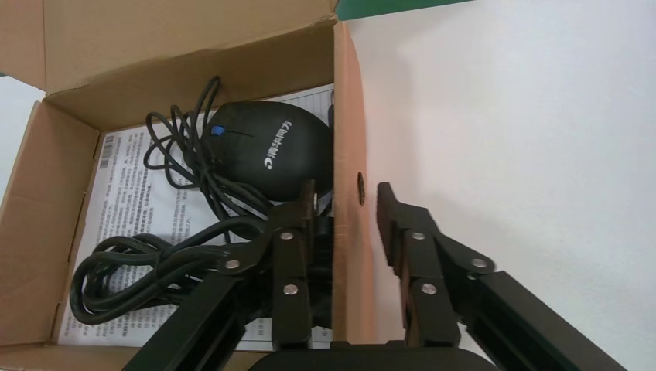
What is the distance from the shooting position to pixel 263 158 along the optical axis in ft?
0.76

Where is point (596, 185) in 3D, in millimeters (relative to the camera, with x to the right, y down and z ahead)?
(164, -2, 206)

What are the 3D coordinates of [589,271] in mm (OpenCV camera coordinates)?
(152, 48, 196)

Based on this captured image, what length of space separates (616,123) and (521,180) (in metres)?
0.07

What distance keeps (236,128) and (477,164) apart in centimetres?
17.2

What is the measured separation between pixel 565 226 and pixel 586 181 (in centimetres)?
3.2

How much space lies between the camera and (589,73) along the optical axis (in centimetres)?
22.6

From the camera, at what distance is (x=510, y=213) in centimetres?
21.6

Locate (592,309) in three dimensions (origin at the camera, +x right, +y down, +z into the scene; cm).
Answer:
(15.0, 6.9, 19.1)

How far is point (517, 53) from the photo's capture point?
244 mm

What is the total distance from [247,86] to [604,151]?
25.5 centimetres

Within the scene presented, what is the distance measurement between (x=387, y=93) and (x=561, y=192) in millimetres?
137

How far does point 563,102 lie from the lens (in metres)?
0.23

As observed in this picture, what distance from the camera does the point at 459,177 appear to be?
0.23 m

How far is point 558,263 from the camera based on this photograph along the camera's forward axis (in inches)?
7.93

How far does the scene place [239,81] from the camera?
0.27 m

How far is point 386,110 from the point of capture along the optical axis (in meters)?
0.26

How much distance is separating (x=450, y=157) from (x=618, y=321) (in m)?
0.13
